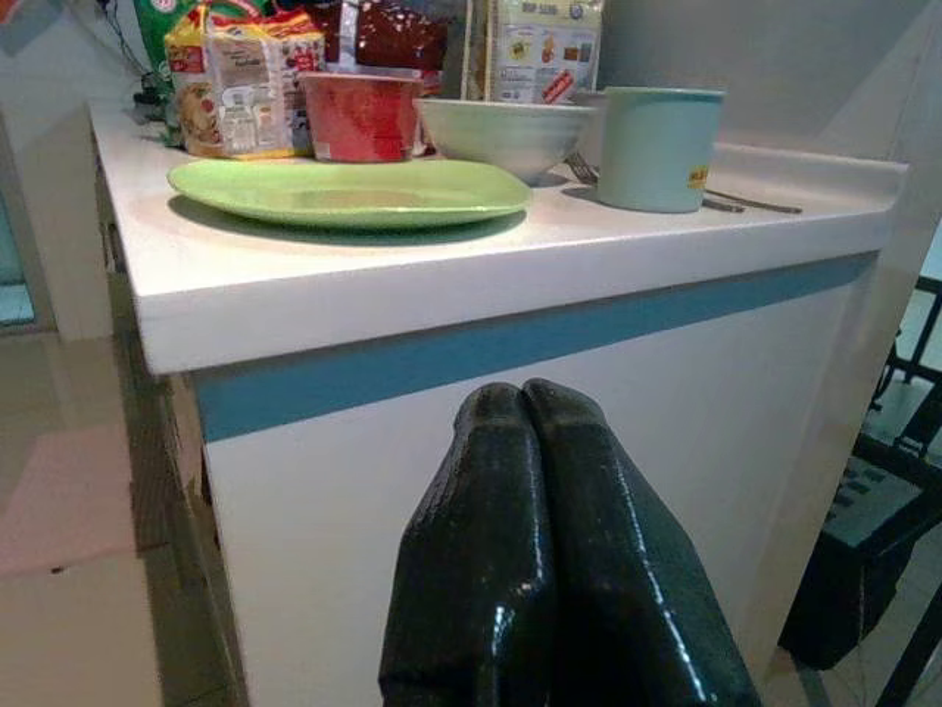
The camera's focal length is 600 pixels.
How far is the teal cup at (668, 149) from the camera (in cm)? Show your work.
Actual size ≈ 7.7 cm
Endpoints: (604, 145), (711, 153)
Apparent size = √((711 − 604)² + (153 − 145)²) = 107 px
Distance = focal length × actual size ÷ apparent size = 600 × 7.7 ÷ 107 = 43.2 cm
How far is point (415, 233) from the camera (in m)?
0.331
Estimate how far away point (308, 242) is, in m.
0.305
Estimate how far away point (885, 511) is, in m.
1.046
